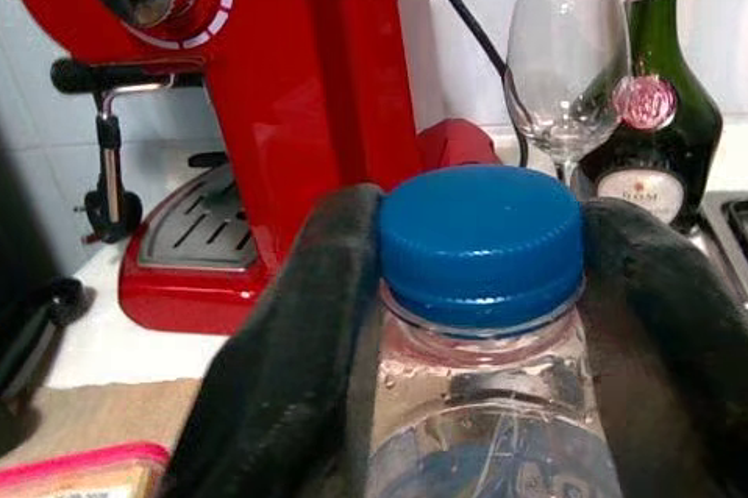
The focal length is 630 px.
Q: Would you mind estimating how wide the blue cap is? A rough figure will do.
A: Something like 0.03 m.
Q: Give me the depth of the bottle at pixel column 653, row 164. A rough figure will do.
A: Depth: 0.41 m.
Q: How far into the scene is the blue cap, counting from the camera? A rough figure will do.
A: Estimated at 0.08 m.
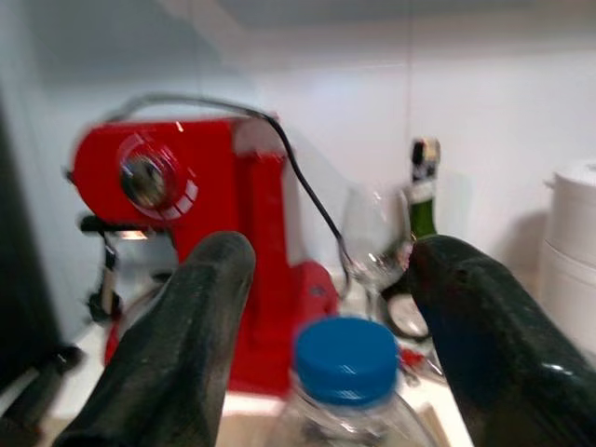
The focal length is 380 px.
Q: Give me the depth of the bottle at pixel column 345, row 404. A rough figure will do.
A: Depth: 0.10 m.
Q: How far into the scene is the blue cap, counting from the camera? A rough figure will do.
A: Estimated at 0.10 m.
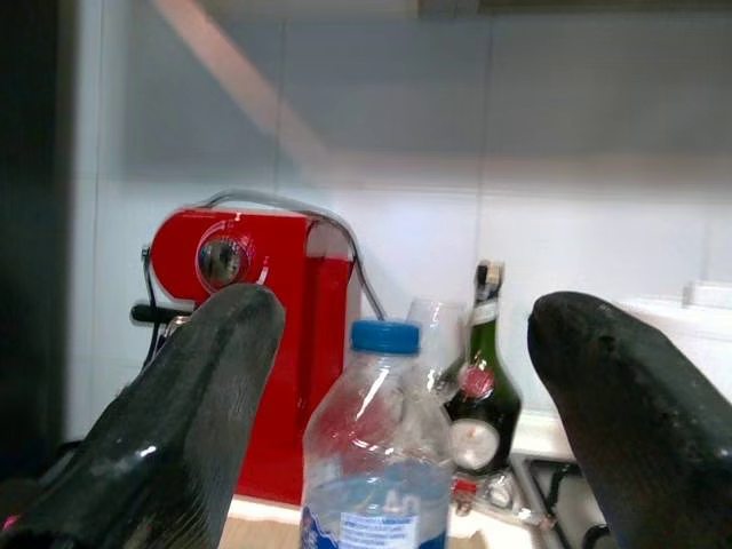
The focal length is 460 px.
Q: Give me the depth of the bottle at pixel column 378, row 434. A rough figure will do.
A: Depth: 0.19 m.
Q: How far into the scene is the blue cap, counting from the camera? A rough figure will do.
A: Estimated at 0.19 m.
